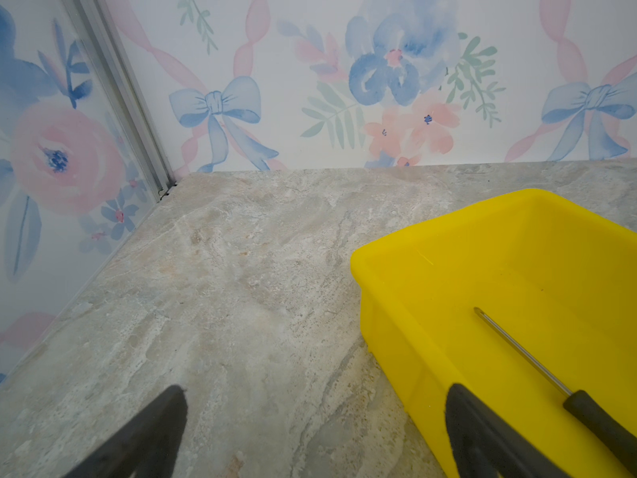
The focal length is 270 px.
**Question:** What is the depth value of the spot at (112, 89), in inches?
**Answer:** Roughly 15.2 inches.

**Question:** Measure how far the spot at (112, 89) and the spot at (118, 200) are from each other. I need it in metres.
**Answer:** About 0.147 metres.

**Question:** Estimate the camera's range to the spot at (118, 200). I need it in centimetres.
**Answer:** 40.5 centimetres or so.

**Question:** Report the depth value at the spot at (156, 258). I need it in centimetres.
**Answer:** About 30.5 centimetres.

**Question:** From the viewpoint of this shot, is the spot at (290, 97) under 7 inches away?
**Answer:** No.

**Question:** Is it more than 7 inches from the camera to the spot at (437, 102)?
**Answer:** Yes.

